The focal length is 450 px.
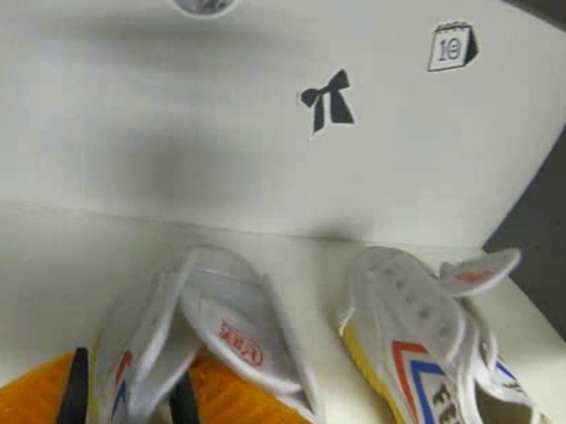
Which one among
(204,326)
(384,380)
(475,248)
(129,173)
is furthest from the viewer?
(475,248)

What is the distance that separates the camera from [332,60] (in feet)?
0.81

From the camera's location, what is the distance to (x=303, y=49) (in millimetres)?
236

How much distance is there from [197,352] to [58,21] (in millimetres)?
196

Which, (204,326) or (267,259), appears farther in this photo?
(267,259)

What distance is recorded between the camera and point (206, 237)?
31.2 centimetres

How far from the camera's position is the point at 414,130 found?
0.30 metres

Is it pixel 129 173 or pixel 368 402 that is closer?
pixel 368 402

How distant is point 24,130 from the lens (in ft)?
0.77

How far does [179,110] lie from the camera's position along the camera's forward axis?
250 mm

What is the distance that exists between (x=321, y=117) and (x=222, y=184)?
8.5cm

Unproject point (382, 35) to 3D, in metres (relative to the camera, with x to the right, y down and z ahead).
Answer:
(0.065, -0.113, 0.239)

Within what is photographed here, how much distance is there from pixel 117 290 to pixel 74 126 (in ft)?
0.38

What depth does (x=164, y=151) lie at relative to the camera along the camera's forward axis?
270mm

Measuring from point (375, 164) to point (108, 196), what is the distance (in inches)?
7.48

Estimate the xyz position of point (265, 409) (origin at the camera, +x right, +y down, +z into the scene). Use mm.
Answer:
(-1, 60, 108)

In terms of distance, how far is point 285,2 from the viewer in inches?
8.36

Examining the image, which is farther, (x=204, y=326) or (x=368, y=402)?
(x=368, y=402)

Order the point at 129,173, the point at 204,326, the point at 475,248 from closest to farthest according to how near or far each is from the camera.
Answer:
the point at 204,326 → the point at 129,173 → the point at 475,248

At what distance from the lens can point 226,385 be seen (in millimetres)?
120

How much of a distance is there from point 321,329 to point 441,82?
0.19 meters

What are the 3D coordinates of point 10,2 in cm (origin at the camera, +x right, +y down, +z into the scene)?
(-13.4, -12.5, 17.3)

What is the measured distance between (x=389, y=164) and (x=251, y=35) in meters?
0.15
